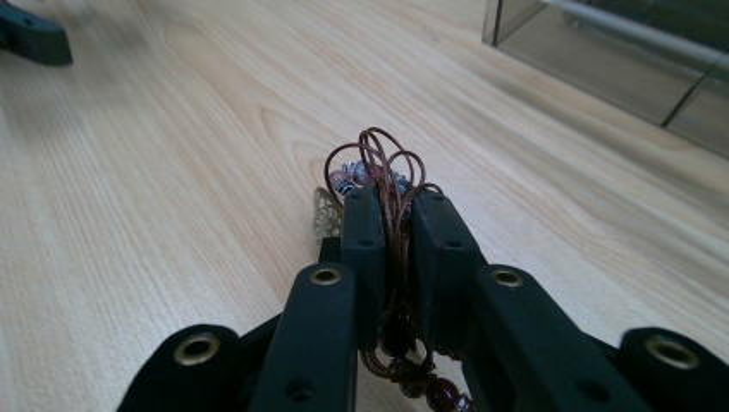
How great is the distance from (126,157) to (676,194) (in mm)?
235

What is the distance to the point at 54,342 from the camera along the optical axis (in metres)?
0.12

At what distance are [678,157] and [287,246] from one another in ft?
0.54

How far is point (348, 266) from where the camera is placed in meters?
0.08

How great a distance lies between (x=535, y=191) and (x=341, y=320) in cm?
11.6

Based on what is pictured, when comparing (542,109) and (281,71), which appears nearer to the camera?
(542,109)

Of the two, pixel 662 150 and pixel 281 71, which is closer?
pixel 662 150

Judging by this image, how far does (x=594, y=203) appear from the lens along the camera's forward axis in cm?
14.4

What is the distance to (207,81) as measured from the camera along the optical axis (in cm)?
20.5

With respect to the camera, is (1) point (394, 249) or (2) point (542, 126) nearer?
(1) point (394, 249)

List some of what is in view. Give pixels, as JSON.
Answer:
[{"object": "brown corded trinket", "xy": [379, 158]}]

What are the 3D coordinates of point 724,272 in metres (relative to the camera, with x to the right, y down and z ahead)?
(0.121, 0.022, 0.125)

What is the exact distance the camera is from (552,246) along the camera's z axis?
5.27 inches

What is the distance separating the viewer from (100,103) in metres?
0.20

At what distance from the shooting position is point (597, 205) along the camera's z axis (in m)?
0.14

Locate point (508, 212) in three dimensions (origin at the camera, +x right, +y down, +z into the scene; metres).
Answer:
(0.056, 0.002, 0.144)

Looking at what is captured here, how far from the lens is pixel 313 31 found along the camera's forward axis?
0.751 feet

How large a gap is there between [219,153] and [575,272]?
15.3 centimetres
